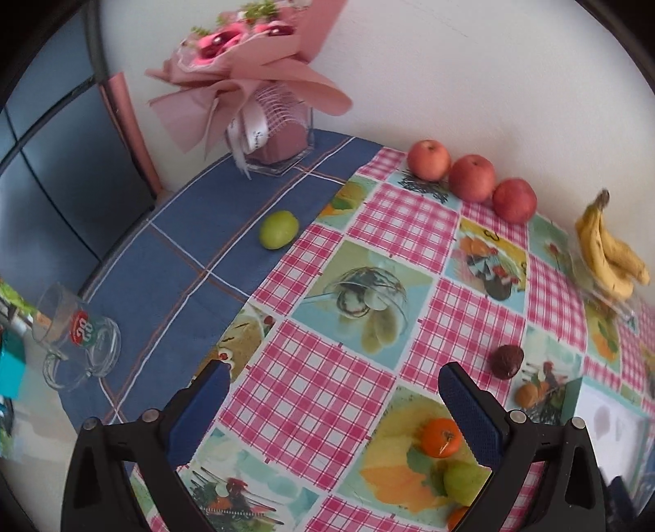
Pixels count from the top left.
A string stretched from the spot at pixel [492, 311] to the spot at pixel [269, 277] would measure 26 cm.
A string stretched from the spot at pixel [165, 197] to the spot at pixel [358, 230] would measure 133 cm.
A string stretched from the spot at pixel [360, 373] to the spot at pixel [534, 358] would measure 20 cm.
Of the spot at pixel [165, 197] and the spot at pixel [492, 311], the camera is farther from the spot at pixel [165, 197].
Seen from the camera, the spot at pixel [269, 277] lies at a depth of 27 cm.
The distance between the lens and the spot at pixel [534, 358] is 21 cm.
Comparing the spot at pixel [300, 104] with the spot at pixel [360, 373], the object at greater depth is the spot at pixel [300, 104].
